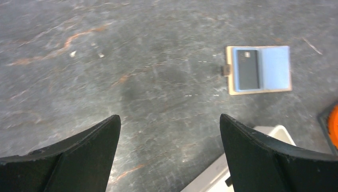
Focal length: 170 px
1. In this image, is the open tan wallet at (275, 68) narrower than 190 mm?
Yes
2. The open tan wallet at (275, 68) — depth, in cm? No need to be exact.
Approximately 38 cm
